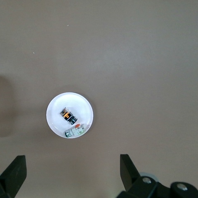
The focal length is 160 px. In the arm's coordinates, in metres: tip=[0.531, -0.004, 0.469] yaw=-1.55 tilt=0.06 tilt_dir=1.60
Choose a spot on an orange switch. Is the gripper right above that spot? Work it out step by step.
Orange switch: pixel (68, 116)
Where the gripper would land: (86, 101)
Gap right in the image ≈ -0.069 m
Gap up in the image ≈ -0.055 m
Image right, in the arm's axes = (cos(yaw), sin(yaw)) = (cos(-1.55), sin(-1.55)) = (0.021, -1.000)
Image up, in the arm's axes = (-sin(yaw), cos(yaw)) = (1.000, 0.021)
Move = gap right × image right + gap up × image up = -0.069 × (0.021, -1.000) + (-0.055) × (1.000, 0.021) = (-0.056, 0.068) m
New position = tip + move = (0.531, -0.004) + (-0.056, 0.068) = (0.475, 0.064) m
Distance to move = √((-0.056)² + 0.068²) = 0.088 m
Lined up (within 0.02 m)? 0.088 ≥ 0.02, so no
